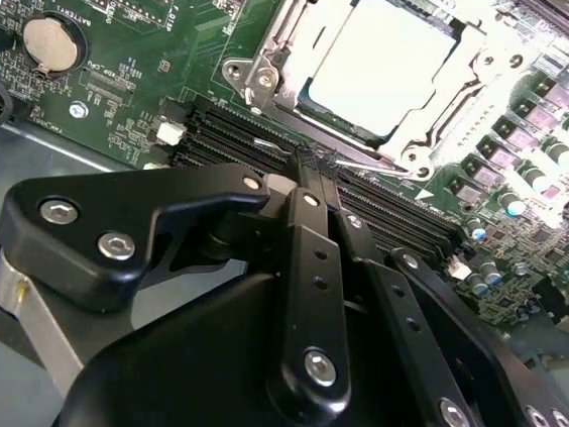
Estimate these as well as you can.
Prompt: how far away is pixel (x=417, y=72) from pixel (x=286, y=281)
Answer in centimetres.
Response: 11

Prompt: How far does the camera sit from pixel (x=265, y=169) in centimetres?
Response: 18

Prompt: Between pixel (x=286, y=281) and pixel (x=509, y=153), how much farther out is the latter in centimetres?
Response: 9

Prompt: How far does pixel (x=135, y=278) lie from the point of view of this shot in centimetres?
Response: 7

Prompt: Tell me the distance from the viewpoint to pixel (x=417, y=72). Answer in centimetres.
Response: 15

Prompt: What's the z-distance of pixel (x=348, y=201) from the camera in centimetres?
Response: 19

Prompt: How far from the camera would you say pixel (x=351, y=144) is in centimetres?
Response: 17

